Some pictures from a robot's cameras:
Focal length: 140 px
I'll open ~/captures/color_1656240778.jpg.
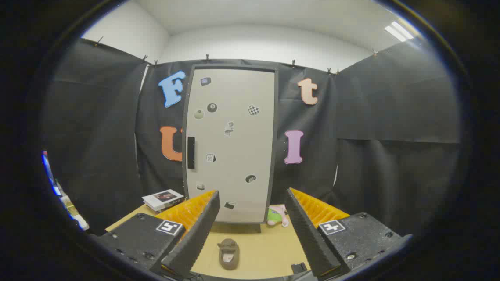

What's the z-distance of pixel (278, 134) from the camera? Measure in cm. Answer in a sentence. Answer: The z-distance from the camera to pixel (278, 134) is 113.8 cm.
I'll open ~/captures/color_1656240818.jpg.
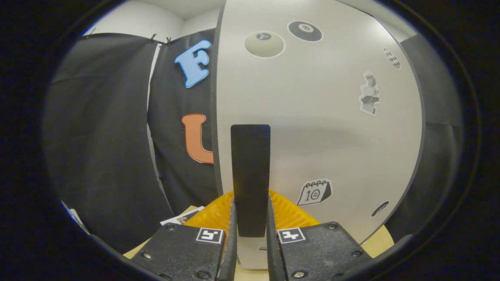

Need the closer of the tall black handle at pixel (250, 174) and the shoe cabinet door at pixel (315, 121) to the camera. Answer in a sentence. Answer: The nearer to the camera, of the tall black handle at pixel (250, 174) and the shoe cabinet door at pixel (315, 121), is the tall black handle.
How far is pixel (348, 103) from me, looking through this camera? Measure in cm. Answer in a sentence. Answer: The estimated depth of pixel (348, 103) from the camera is 13.8 cm.
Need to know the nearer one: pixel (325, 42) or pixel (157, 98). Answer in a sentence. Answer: Of pixel (325, 42) and pixel (157, 98), nearest the camera position is pixel (325, 42).
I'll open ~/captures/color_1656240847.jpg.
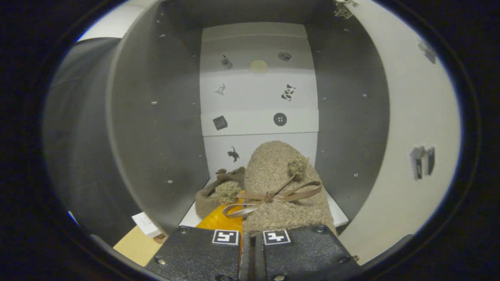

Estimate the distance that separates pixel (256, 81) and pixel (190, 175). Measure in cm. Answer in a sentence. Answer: The straight-line distance between pixel (256, 81) and pixel (190, 175) is 34.7 cm.
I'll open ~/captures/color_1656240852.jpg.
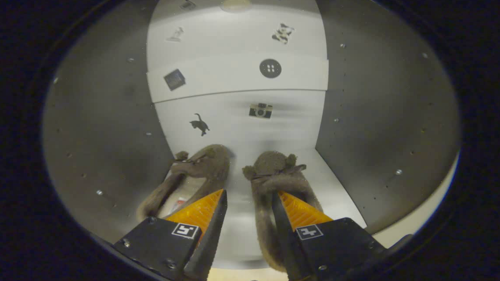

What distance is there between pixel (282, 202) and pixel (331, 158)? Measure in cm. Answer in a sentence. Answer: The direct distance between pixel (282, 202) and pixel (331, 158) works out to 20.8 cm.
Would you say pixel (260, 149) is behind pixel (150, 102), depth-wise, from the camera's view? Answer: Yes
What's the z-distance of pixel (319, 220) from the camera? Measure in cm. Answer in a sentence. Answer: The z-distance from the camera to pixel (319, 220) is 8.3 cm.
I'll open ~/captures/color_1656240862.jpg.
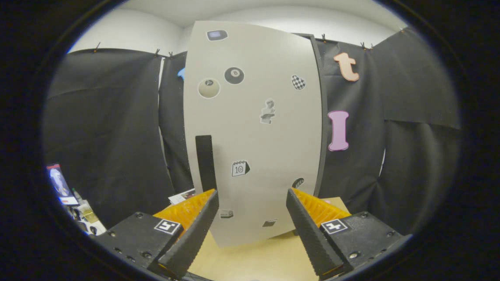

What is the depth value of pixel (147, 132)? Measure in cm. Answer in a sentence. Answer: Pixel (147, 132) lies at roughly 86.6 cm from the camera.
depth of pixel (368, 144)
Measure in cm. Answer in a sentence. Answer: From the lens, pixel (368, 144) is about 77.3 cm away.
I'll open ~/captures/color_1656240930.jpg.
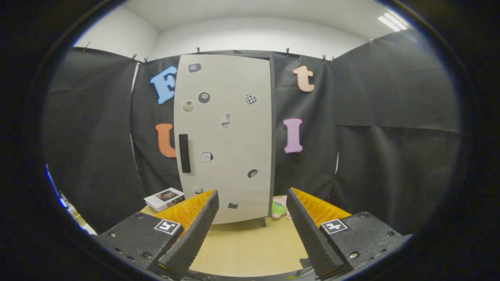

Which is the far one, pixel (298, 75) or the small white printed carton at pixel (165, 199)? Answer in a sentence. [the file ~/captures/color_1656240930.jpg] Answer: Comparing pixel (298, 75) with the small white printed carton at pixel (165, 199), the object at greater depth is pixel (298, 75).
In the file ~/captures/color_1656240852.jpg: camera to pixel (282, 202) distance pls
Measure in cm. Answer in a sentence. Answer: The picture puts pixel (282, 202) at a depth of 11.7 cm.
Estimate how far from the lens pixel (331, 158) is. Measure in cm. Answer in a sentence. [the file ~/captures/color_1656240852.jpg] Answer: Pixel (331, 158) appears at a camera distance of 26.5 cm.
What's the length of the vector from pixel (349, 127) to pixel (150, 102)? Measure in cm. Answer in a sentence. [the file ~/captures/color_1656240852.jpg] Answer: The straight-line distance between pixel (349, 127) and pixel (150, 102) is 38.7 cm.
